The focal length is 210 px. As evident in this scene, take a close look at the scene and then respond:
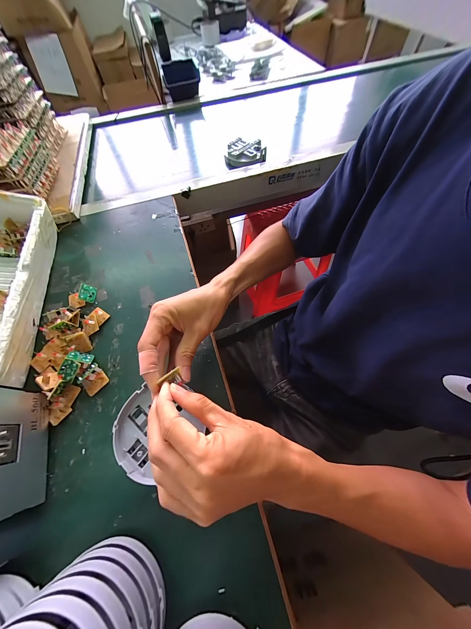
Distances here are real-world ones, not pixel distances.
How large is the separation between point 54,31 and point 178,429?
7.385 ft

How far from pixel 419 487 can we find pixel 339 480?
11.0 centimetres

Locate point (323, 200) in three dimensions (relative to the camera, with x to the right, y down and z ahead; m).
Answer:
(0.122, -0.159, 0.289)

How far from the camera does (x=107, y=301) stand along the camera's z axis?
13.79 inches

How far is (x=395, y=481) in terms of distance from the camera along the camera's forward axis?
0.22 meters

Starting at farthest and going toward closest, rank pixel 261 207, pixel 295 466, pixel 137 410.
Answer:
pixel 261 207 > pixel 137 410 > pixel 295 466

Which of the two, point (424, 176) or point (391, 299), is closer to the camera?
point (424, 176)

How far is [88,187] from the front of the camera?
51.4cm

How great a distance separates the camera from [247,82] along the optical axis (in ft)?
2.65

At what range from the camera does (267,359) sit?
0.51 m

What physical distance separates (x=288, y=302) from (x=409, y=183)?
849 millimetres

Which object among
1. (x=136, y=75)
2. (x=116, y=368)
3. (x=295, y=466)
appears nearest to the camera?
(x=295, y=466)

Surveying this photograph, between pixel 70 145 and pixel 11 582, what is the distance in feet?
2.64

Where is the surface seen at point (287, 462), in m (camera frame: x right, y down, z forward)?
(0.044, 0.127, 0.177)

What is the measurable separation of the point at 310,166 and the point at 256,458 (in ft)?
1.99

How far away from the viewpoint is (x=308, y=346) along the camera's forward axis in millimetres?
380

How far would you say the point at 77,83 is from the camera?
1.46m

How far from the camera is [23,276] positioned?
0.30m

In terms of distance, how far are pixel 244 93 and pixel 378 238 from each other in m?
0.89

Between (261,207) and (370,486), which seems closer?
(370,486)

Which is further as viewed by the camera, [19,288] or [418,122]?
[19,288]

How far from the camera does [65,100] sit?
5.043 feet

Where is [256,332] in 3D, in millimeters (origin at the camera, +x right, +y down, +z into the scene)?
(53, 46, 524)
